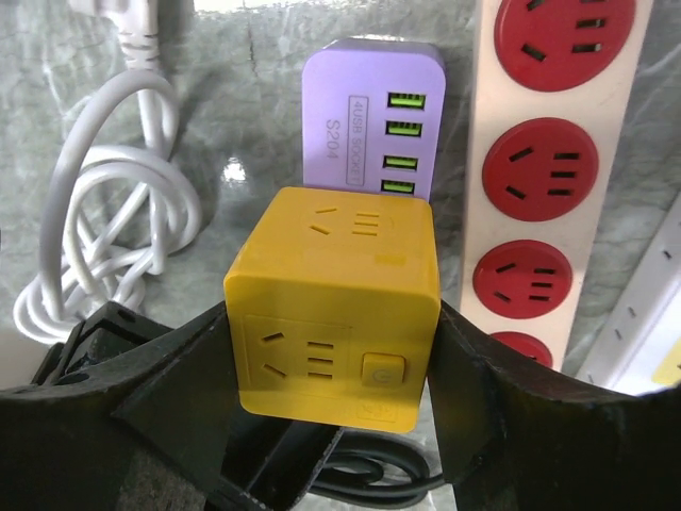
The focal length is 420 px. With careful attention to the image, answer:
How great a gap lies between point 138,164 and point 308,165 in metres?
0.088

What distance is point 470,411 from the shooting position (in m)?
0.087

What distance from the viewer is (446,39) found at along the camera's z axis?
154 mm

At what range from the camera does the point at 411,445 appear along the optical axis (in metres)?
0.280

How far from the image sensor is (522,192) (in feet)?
0.477

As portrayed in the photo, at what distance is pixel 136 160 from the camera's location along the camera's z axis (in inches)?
7.42

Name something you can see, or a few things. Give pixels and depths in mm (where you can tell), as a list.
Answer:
- coiled white cable (106,234)
- purple USB socket block (367,106): 142 mm
- yellow cube socket (335,298): 111 mm

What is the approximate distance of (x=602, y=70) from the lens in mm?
123

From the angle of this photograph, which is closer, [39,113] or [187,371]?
[187,371]

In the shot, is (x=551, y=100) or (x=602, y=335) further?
(x=602, y=335)

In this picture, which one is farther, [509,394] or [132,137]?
[132,137]

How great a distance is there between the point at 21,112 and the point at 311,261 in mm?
205

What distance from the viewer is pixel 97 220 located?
23.9 cm

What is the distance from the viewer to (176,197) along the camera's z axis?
0.199 metres

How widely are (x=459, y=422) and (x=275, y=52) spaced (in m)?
0.153

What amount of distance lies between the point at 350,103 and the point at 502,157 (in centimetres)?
5.5

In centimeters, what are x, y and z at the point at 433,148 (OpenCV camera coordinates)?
(2.9, -3.6, 14.5)

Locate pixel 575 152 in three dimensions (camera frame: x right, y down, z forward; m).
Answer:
(0.074, -0.033, 0.135)
